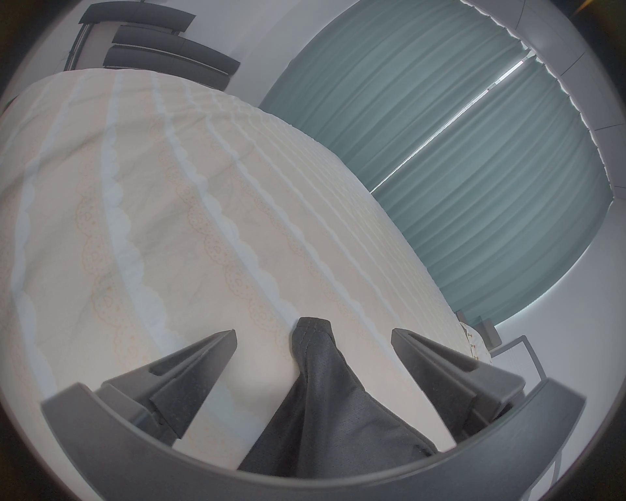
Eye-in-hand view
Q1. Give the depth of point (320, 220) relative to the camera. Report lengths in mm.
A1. approx. 267 millimetres

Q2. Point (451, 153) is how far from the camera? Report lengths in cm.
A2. approx. 91.4 centimetres

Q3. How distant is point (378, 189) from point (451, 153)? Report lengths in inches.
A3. approx. 25.2 inches

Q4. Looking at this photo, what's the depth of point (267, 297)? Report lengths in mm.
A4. approx. 125 millimetres

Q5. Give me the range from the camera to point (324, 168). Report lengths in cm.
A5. approx. 53.0 centimetres

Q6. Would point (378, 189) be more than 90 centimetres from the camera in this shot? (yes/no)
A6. yes

